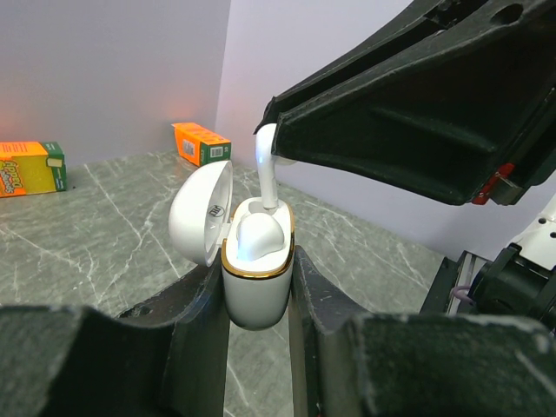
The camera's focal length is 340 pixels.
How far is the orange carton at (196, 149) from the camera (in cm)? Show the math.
Actual size: about 9.2 cm
Opposite edges: (191, 161), (207, 129)
Apparent size = sqrt((207 - 191)^2 + (161 - 129)^2) = 36 px
Distance from the camera = focal length * actual size / apparent size = 340 * 9.2 / 36 = 86.9 cm
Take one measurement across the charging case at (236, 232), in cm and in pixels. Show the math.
Actual size: about 5.6 cm
Opposite edges: (191, 175), (288, 298)
Apparent size = sqrt((288 - 191)^2 + (298 - 175)^2) = 157 px
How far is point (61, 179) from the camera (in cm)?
59.9
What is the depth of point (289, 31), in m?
0.772
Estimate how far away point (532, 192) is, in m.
0.605
